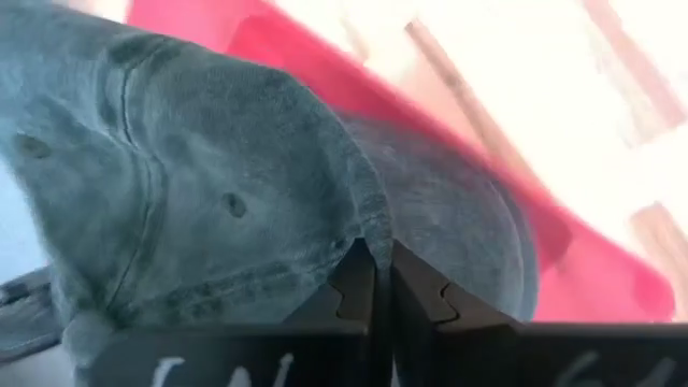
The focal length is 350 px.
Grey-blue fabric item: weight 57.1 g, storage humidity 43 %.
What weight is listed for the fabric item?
57.1 g
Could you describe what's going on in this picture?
A gripper's dark jaws are at the bottom of the view, close to a piece of grey-blue fabric with seams and small round eyelet-like marks. The fabric lies partly over a bright pink plastic item, and the upper right is a very bright, pale surface with some brownish strips. The picture is somewhat blurry.
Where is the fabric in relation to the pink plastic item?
The grey-blue fabric is partly on the pink plastic item.
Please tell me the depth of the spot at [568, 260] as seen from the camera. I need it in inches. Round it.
8 inches
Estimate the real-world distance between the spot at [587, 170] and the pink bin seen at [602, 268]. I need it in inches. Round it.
2 inches
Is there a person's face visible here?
No, there isn't.
